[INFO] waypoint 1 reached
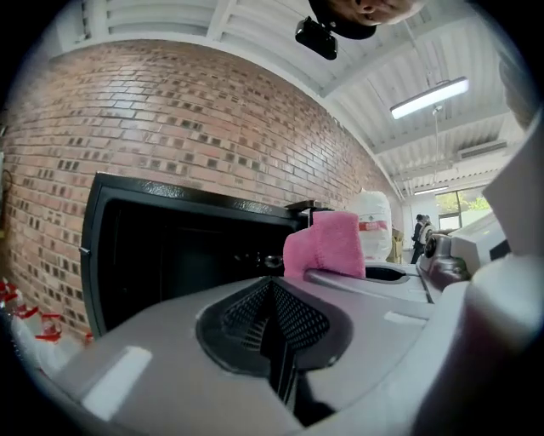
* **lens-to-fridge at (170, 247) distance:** 36.3 cm
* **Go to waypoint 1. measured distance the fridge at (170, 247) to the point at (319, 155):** 110.9 cm
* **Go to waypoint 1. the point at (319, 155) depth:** 94.9 cm
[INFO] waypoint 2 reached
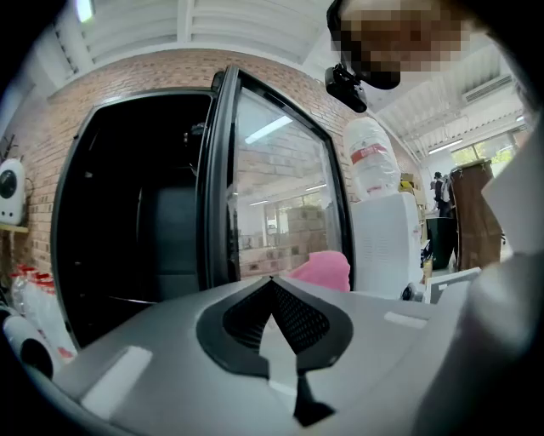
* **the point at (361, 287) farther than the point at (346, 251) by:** 21.4 cm
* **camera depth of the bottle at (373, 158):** 50.1 cm
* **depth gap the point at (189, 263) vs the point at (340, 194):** 5.9 cm
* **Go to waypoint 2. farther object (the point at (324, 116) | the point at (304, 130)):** the point at (324, 116)
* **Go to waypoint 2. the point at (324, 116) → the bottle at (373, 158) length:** 70.6 cm
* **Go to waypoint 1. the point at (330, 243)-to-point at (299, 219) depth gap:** 14.5 cm
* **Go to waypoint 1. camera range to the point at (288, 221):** 23.8 cm
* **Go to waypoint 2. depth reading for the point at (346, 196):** 34.3 cm
